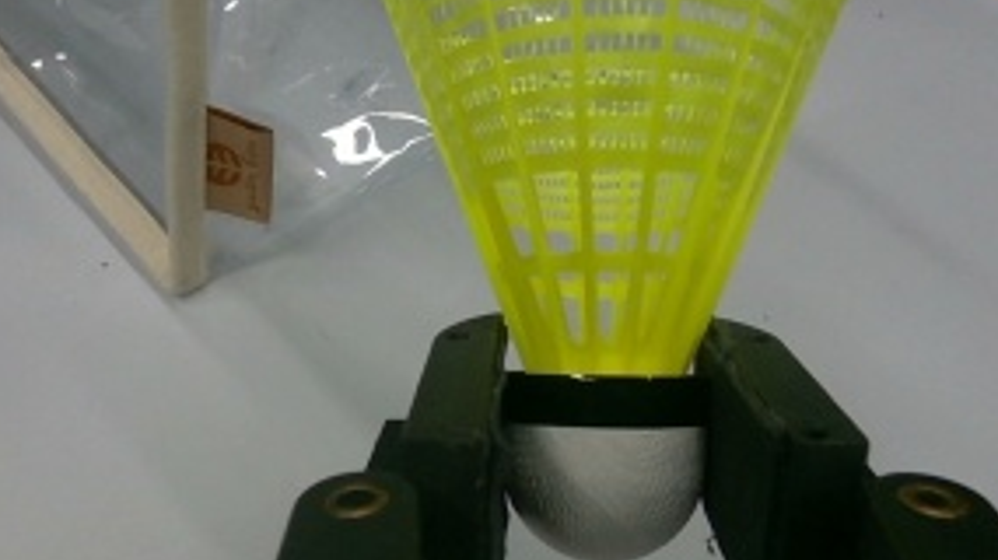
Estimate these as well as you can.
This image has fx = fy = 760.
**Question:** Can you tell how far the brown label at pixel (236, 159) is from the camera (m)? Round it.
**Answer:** Approximately 0.20 m.

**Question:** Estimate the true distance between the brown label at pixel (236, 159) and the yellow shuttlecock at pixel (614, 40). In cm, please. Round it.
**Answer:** Approximately 15 cm.

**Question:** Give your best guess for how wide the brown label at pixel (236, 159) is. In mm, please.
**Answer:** Approximately 17 mm.

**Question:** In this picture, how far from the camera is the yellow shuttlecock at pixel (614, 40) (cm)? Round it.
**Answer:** Approximately 8 cm.

